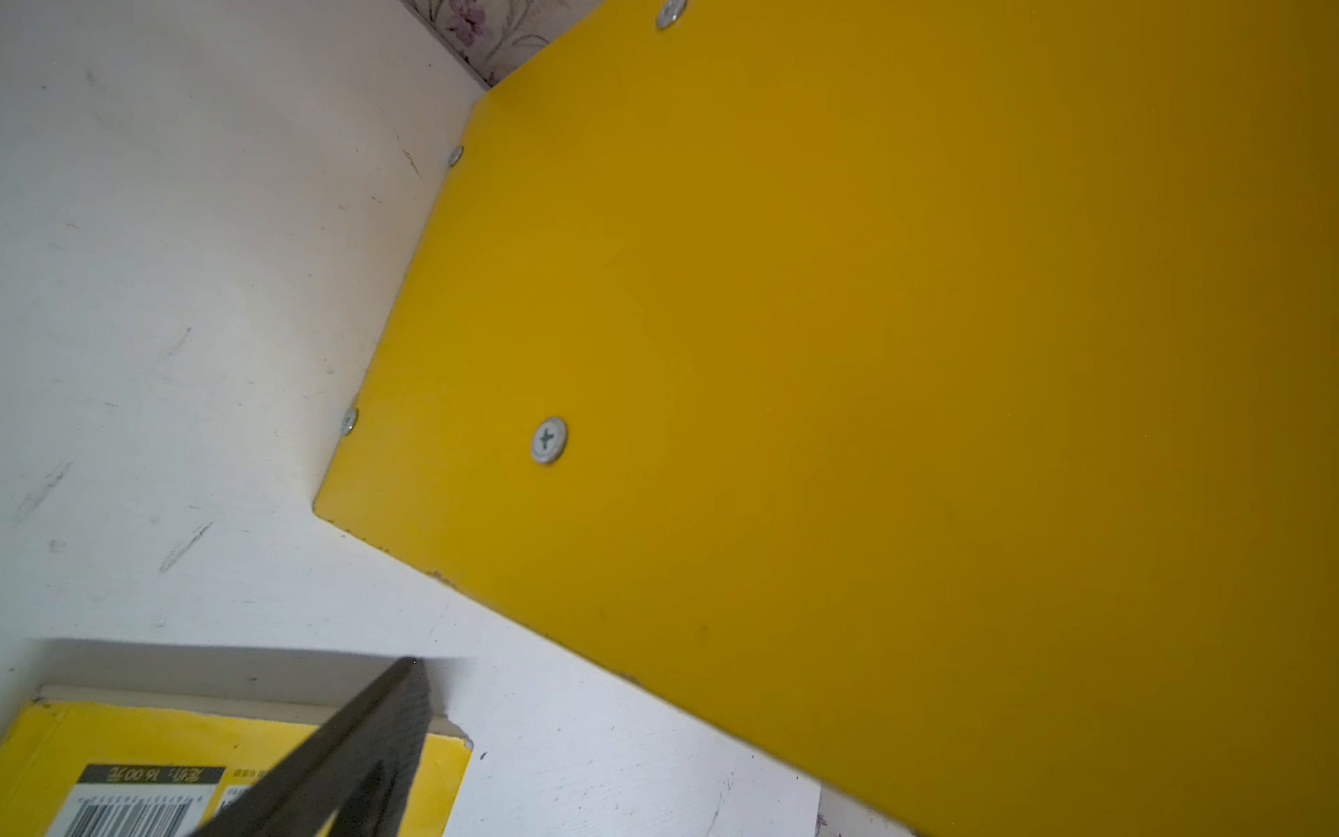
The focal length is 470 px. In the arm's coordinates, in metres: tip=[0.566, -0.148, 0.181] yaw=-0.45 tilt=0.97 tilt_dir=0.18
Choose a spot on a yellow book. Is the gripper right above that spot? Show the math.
Yellow book: at (145, 761)
Going straight down, the gripper lands at: (355, 550)
Gap right in the picture: about -0.060 m
Gap up in the picture: about -0.048 m
Picture right, in the arm's axes = (cos(yaw), sin(yaw)) = (cos(-0.45), sin(-0.45)) = (0.900, -0.435)
Picture up, in the arm's axes = (-sin(yaw), cos(yaw)) = (0.435, 0.900)
Move = gap right * picture right + gap up * picture up = -0.060 * (0.900, -0.435) + (-0.048) * (0.435, 0.900) = (-0.075, -0.017) m
New position = tip + move = (0.566, -0.148) + (-0.075, -0.017) = (0.491, -0.165) m
Distance to move = sqrt((-0.075)^2 + (-0.017)^2) = 0.077 m
Lined up (within 0.02 m)? 0.077 >= 0.02, so no
